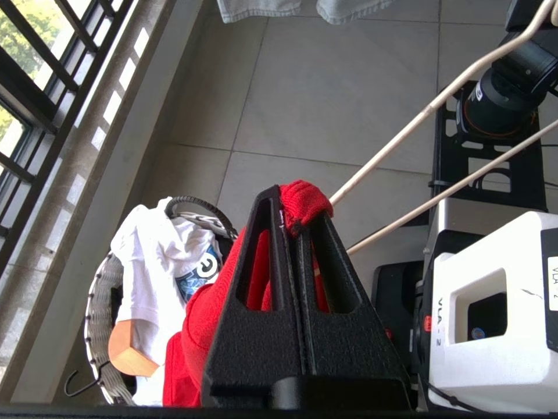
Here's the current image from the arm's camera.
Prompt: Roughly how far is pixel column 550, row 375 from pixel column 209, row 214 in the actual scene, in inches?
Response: Straight line: 32.6 in.

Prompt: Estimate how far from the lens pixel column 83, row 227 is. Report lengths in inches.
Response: About 35.3 in.

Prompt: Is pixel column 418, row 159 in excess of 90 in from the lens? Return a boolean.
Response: False

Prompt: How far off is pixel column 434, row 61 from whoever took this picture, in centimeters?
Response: Roughly 129.2 cm from the viewpoint.

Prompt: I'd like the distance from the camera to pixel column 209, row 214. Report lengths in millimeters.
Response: Pixel column 209, row 214 sits about 1009 mm away.

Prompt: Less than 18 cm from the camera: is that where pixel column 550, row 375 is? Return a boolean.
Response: False

